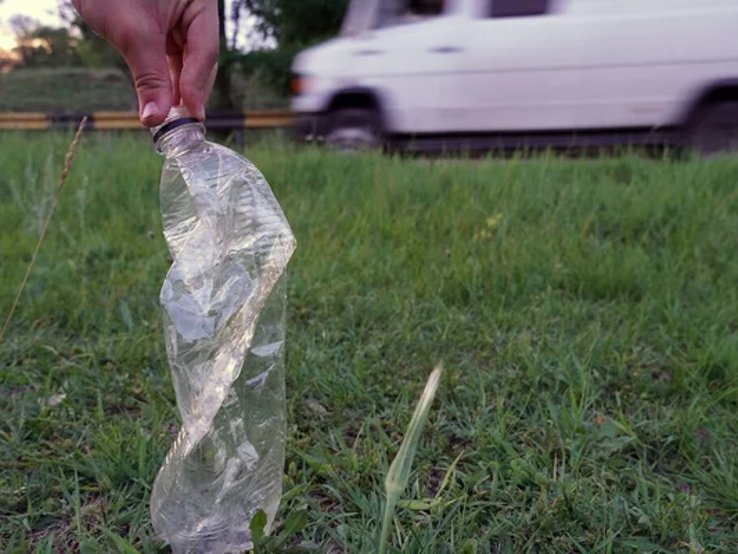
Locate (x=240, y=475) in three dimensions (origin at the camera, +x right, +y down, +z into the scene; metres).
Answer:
(-0.22, 0.34, 1.18)

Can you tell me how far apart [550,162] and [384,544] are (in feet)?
11.0

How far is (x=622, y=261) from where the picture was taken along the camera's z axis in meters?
2.65

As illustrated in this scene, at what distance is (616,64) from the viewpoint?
530 centimetres

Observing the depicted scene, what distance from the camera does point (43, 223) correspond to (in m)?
3.03

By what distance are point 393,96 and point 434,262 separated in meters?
3.42

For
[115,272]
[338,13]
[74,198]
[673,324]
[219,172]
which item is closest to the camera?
[219,172]

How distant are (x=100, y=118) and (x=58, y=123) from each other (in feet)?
5.25

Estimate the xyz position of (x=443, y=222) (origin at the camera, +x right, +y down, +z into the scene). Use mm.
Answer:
(336, -246, 3064)

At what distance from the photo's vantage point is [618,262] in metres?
2.63

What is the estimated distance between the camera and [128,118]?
28.6 feet

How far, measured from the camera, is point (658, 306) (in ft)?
7.68

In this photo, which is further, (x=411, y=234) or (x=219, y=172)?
(x=411, y=234)

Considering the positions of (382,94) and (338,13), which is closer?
(382,94)

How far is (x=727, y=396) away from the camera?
72.3 inches

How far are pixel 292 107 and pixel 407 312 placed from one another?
4.50m

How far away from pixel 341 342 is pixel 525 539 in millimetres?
967

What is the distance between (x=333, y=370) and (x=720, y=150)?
4.35m

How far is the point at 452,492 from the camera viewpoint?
1454mm

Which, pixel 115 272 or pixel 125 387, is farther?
pixel 115 272

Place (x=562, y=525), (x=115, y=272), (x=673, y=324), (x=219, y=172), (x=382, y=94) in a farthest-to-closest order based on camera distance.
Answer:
(x=382, y=94) → (x=115, y=272) → (x=673, y=324) → (x=562, y=525) → (x=219, y=172)

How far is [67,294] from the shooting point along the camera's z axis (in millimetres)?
2441

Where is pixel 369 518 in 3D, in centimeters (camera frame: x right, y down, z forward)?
(0, 49, 139)
